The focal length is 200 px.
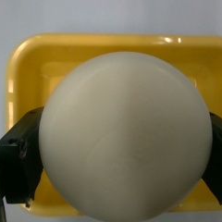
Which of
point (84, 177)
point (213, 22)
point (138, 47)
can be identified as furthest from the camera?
point (213, 22)

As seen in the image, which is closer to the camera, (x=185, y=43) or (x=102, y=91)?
(x=102, y=91)

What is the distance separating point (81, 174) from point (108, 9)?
11.9cm

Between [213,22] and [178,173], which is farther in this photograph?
[213,22]

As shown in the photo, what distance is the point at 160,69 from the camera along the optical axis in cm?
6.6

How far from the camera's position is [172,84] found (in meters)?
0.06

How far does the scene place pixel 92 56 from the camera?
0.11 metres

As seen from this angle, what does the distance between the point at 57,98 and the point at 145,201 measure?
0.04 metres

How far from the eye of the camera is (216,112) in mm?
126

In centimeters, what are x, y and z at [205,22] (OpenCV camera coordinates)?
(6.7, -6.3, 14.7)

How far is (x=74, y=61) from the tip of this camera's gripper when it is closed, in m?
0.04

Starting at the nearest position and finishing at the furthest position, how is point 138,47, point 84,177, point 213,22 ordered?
point 84,177 → point 138,47 → point 213,22

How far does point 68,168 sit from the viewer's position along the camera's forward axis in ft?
0.20

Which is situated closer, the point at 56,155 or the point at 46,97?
the point at 56,155

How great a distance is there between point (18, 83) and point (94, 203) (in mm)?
73

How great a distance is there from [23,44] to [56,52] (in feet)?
0.05

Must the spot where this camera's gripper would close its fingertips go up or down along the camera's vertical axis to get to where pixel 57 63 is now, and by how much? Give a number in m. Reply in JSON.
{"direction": "up", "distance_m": 0.035}

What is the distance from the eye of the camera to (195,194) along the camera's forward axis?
11.1 centimetres

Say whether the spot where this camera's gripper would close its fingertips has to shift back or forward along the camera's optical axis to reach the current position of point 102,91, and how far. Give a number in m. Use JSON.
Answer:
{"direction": "back", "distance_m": 0.051}

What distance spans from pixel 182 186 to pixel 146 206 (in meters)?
0.01

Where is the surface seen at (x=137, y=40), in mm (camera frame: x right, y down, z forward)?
(13, -36, 104)

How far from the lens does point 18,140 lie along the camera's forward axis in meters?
0.06

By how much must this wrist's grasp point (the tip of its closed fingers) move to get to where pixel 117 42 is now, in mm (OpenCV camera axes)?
(2, -41, -10)

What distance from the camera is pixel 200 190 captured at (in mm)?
113

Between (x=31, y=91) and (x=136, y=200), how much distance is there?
83 mm

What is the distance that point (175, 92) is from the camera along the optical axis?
6.3cm

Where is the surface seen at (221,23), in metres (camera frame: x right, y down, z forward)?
(0.079, -0.062, 0.148)
